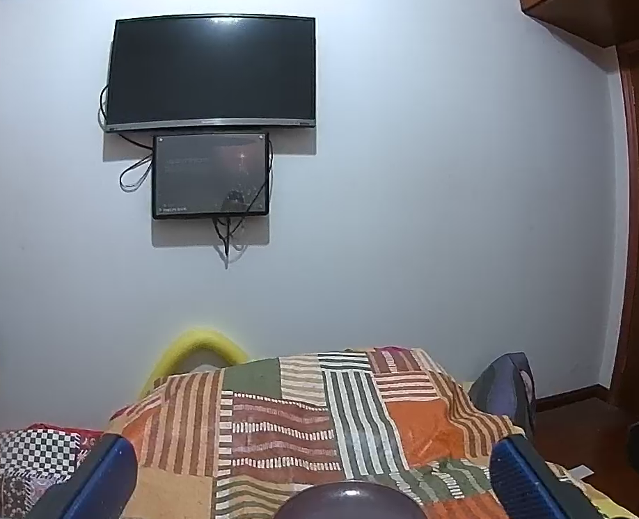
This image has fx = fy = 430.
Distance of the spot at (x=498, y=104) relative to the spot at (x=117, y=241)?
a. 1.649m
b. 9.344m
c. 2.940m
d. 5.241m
a. 1.649m
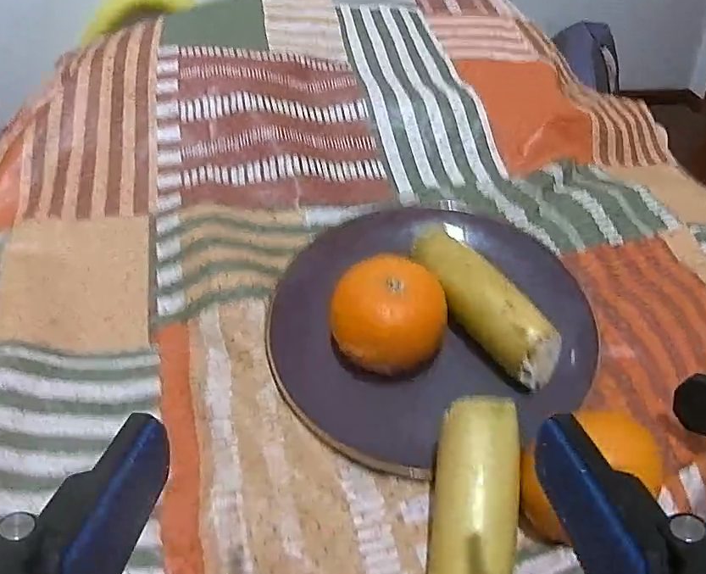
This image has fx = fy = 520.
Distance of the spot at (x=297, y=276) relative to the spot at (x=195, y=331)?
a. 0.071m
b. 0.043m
a. 0.071m
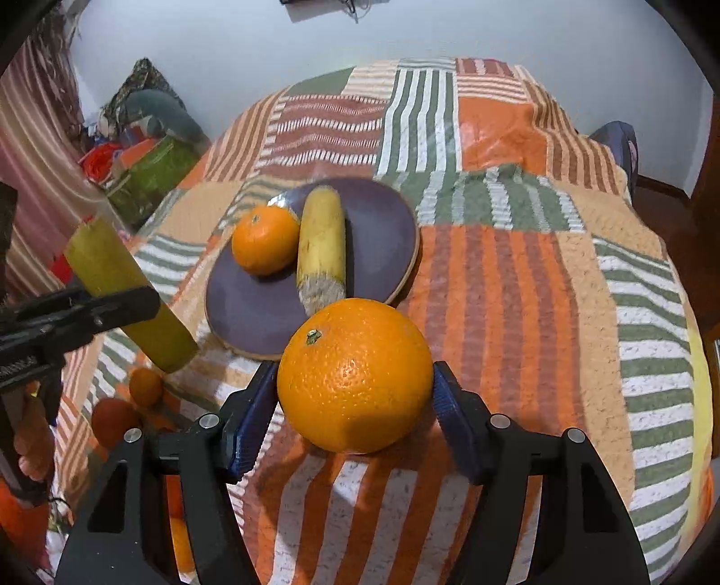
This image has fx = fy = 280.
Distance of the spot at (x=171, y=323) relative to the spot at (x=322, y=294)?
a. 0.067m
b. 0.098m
b. 0.098m
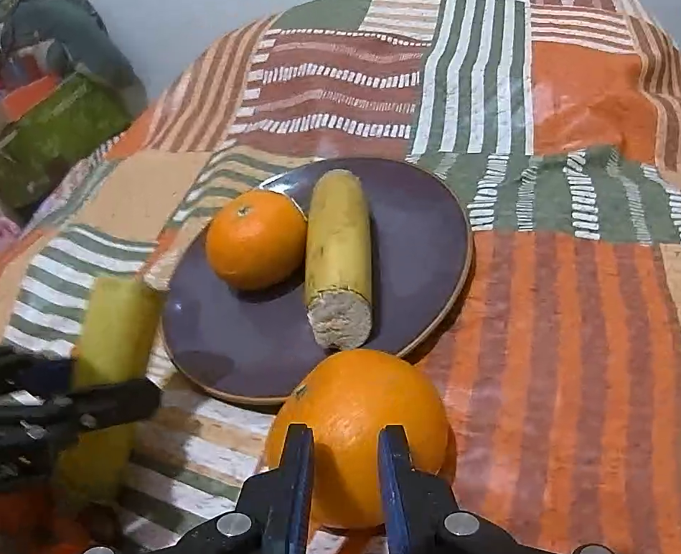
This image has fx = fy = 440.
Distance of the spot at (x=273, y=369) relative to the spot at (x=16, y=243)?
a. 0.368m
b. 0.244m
a. 0.368m
